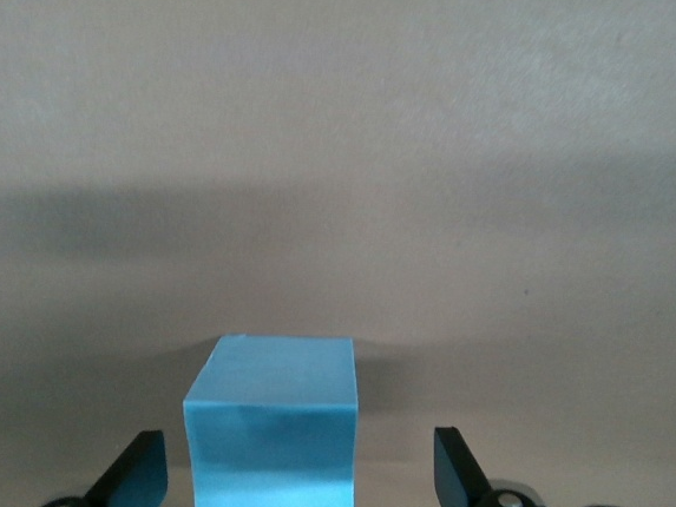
Input: Find the gripper displacement, left-right and up-down in the camera view, that aligns it with the sky-blue block near (271, 408). [metres] Positive means left and up.
Output: (0.009, 0.016)
Input: How far away does the sky-blue block near (271, 408) sit from the point where this was shot in metres?
Output: 0.150
